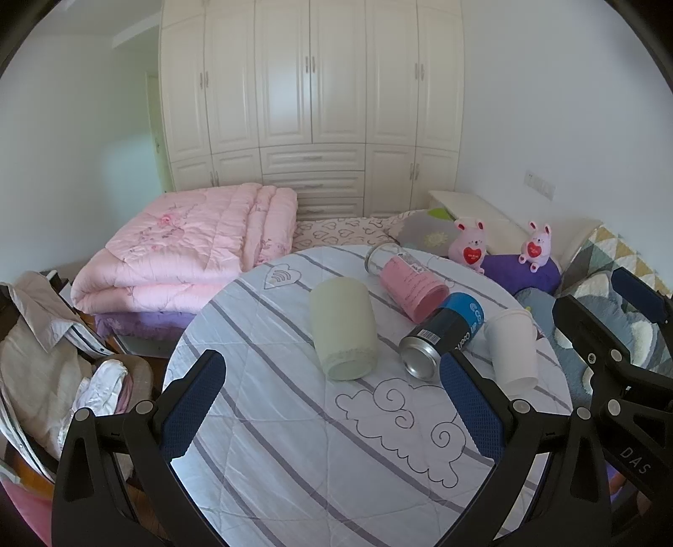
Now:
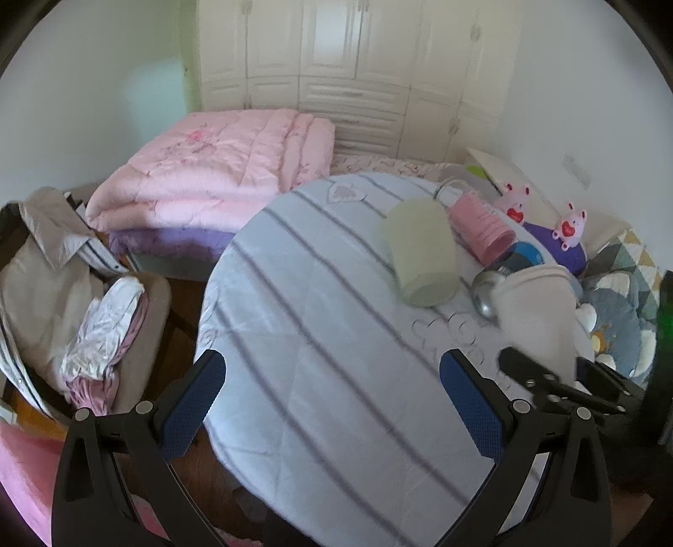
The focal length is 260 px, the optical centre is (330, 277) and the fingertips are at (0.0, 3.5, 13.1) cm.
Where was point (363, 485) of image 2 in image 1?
[290, 539]
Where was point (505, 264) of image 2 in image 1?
[428, 326]
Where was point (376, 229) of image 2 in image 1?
[306, 310]
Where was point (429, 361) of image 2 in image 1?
[352, 431]
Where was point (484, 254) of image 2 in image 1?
[414, 314]
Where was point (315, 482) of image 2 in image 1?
[249, 534]
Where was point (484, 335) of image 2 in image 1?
[416, 397]
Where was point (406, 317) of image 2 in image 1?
[330, 392]
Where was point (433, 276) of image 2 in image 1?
[344, 354]
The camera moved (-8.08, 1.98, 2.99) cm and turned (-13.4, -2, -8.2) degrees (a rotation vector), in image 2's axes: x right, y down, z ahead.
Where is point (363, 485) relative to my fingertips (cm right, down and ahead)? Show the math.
In image 1: (290, 539)
Lens distortion: too large to triangulate
Depth by eye ≈ 14.8 cm
Right of the camera ≈ 2.4 cm
Down from the camera ≈ 15.7 cm
Offset = (right, down, depth) - fingertips = (2.4, 15.7, 14.8) - (0.0, 3.5, 13.1) = (2.4, 12.2, 1.7) cm
Between the fingers? no
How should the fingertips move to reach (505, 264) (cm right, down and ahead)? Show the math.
In image 1: (428, 326)
Lens distortion: too large to triangulate
Depth by eye ≈ 23.9 cm
Right of the camera ≈ 19.3 cm
Down from the camera ≈ -1.3 cm
Offset = (right, down, depth) - fingertips = (19.3, -1.3, 23.9) - (0.0, 3.5, 13.1) = (19.3, -4.8, 10.8) cm
Between the fingers? no
